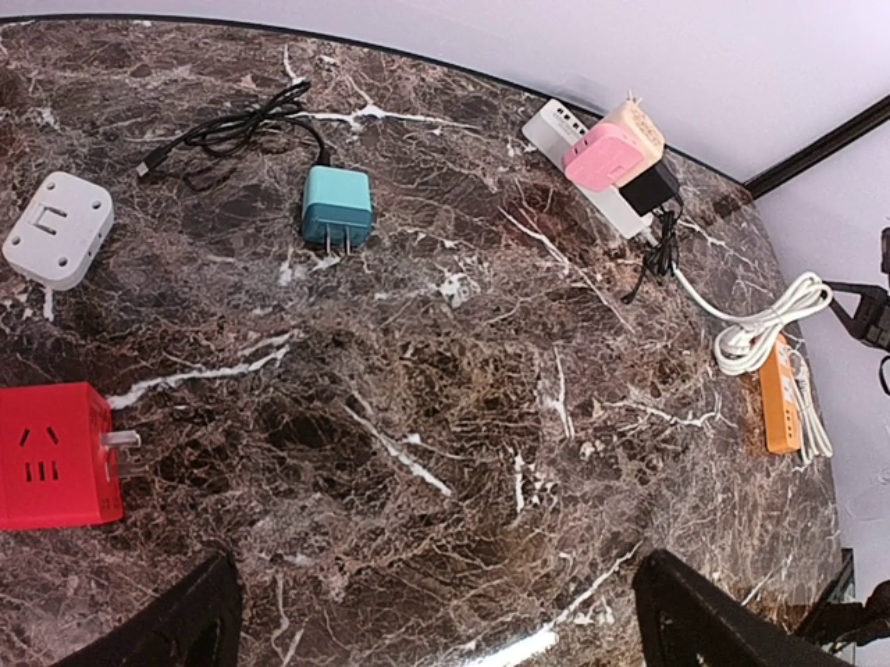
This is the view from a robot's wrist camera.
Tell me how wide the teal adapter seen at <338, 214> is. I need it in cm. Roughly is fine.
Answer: 4 cm
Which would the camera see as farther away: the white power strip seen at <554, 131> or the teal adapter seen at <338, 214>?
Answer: the white power strip
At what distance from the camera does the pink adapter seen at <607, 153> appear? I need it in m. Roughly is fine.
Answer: 0.37 m
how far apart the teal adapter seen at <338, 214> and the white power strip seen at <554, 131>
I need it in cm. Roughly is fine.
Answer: 25 cm
